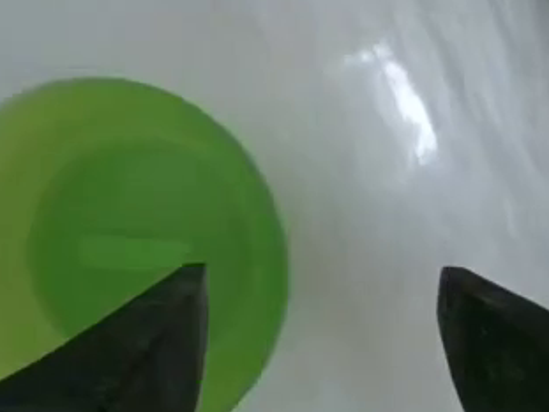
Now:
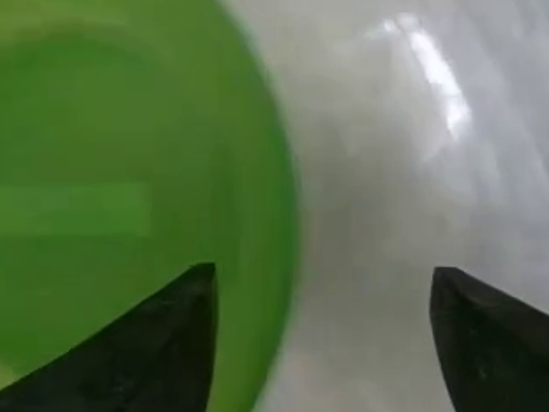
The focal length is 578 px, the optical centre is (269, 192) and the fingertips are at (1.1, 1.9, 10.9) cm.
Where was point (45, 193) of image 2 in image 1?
[119, 244]
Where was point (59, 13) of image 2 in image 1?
[123, 132]
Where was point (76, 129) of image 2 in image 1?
[141, 204]
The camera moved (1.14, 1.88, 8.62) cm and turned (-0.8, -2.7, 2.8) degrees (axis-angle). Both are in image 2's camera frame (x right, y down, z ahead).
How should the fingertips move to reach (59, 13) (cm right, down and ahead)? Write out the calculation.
In image 1: (123, 132)
Lens distortion: small
Corrected for the turn = (123, 132) rotated by (0.8, 2.7, -2.8) degrees = (149, 131)
Shift in y = 131 − 13 = 118 px
Pixels from centre = 131 − 192 = -61 px
Depth = (focal length × move down − pixels from centre × move ahead) ÷ shift = (578 × 1.88 − (-61) × 8.62) ÷ 118 = (1086.64 − (-525.82)) ÷ 118 = 1612.46 ÷ 118 = 13.7 cm
Right of the camera = (x − centre x) × depth ÷ focal length = (59 − 269) × 13.7 ÷ 578 = -5.0 cm
Down from the camera = (y − centre y) × depth ÷ focal length = (13 − 192) × 13.7 ÷ 578 = -4.2 cm
Offset = (right, down, depth) − fingertips = (-5.0, -4.2, 13.7) − (1.1, 1.9, 10.9) = (-6.1, -6.1, 2.8) cm
Between the fingers? no
